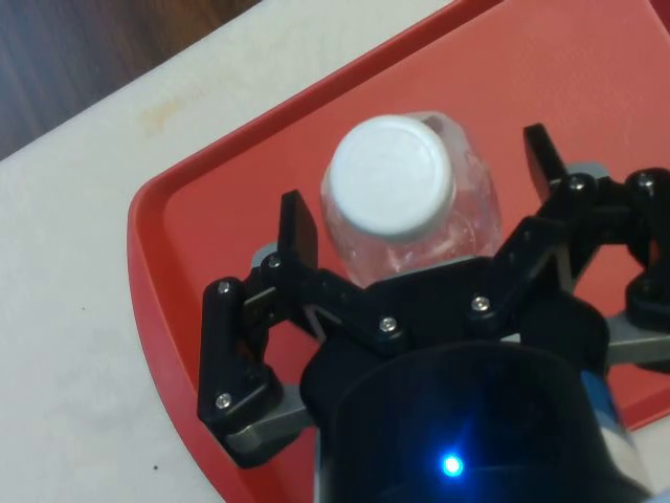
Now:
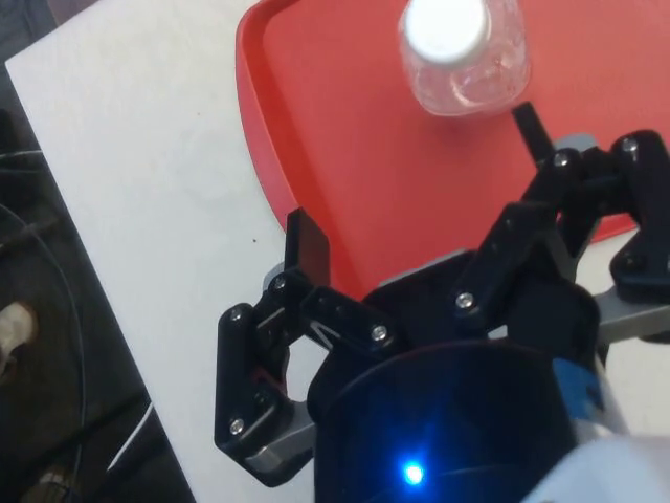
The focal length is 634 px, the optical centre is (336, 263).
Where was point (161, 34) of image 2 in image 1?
[39, 216]
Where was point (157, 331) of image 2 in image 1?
out of view
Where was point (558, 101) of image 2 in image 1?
hidden
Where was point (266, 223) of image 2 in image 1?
[169, 444]
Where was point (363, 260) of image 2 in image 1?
[299, 487]
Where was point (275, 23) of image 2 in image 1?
[178, 199]
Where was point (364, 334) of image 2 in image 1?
moved
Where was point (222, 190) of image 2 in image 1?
[111, 403]
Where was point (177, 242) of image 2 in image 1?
[51, 477]
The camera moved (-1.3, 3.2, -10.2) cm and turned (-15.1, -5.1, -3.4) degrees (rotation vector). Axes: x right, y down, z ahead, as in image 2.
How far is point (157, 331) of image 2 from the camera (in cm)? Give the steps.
In image 1: out of view, so can't triangulate
Estimated depth ~ 59.2 cm
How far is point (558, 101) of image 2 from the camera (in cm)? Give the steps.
In image 1: hidden, so can't triangulate
Estimated depth ~ 45.5 cm
